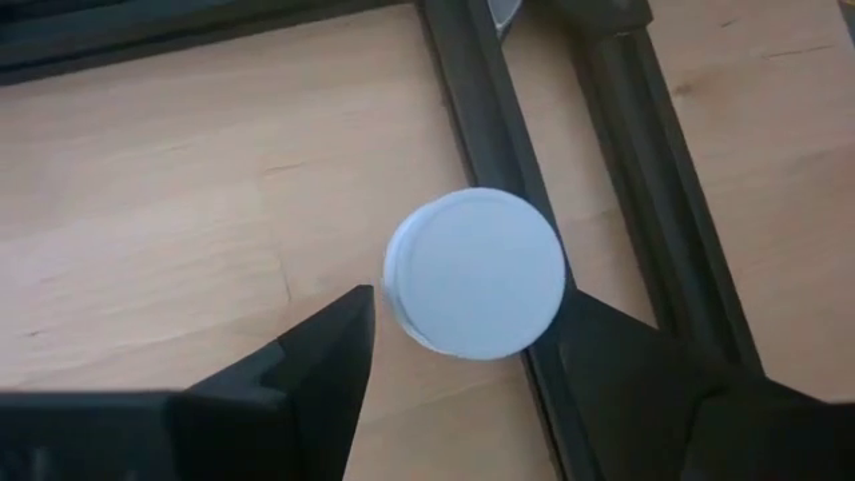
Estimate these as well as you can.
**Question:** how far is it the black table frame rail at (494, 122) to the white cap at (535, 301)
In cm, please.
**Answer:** 7.9 centimetres

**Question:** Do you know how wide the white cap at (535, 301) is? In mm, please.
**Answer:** 38 millimetres

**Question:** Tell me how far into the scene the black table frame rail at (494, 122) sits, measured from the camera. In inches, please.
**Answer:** 5.9 inches

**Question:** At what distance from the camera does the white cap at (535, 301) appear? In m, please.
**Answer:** 0.092 metres

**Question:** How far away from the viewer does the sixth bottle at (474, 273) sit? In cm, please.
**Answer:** 9.1 centimetres

